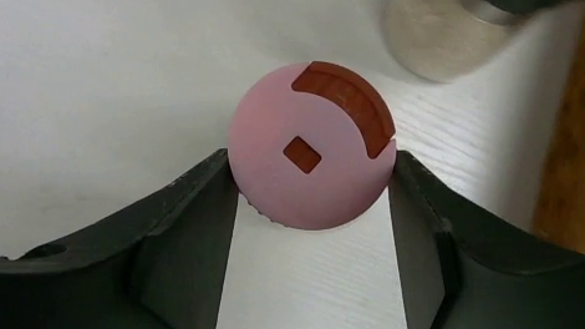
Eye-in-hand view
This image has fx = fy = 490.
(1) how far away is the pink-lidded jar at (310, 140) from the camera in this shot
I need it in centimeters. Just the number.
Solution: 13.1
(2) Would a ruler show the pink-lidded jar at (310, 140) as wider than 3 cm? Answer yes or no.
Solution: Yes.
